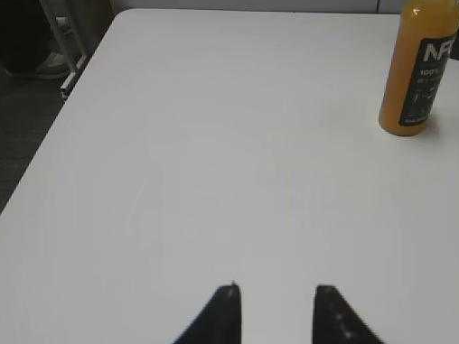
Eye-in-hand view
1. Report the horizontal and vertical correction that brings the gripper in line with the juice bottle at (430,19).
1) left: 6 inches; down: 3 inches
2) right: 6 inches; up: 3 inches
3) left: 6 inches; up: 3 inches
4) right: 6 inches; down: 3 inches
2
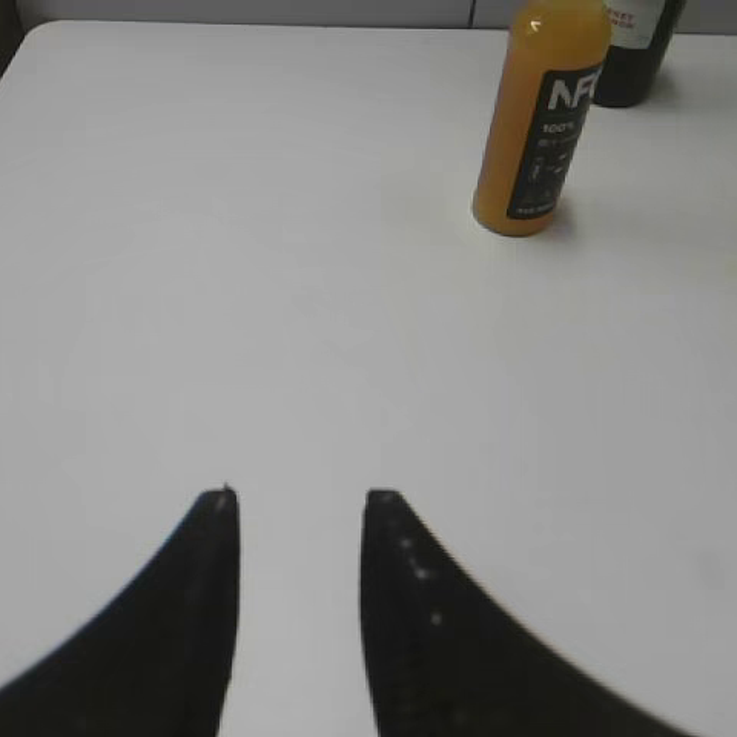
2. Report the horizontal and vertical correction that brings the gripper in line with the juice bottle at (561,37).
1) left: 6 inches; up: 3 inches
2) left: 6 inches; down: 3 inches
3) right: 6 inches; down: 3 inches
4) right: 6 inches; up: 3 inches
4
